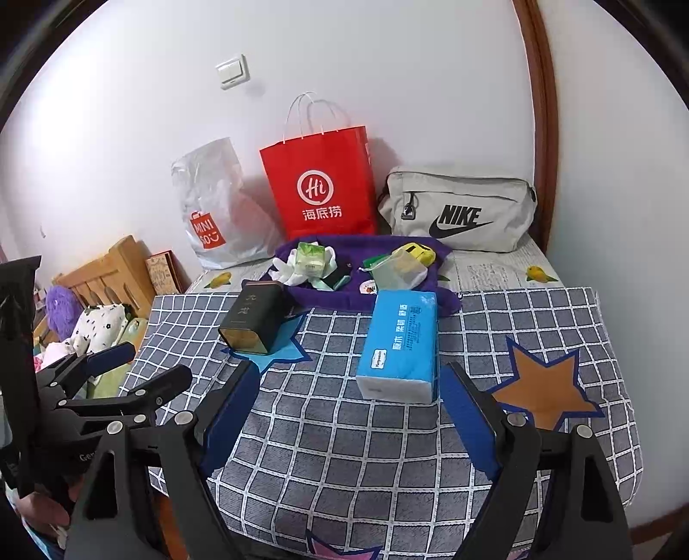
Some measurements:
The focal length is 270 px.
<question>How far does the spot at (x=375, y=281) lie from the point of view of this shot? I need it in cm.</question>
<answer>47.7 cm</answer>
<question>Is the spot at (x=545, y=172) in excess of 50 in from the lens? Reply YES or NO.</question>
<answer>NO</answer>
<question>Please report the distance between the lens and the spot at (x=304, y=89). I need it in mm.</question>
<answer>513 mm</answer>
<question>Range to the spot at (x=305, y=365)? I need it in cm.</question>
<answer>37.9 cm</answer>
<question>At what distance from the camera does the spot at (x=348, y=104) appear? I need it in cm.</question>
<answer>53.5 cm</answer>
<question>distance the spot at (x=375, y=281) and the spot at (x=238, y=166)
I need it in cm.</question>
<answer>41.8 cm</answer>
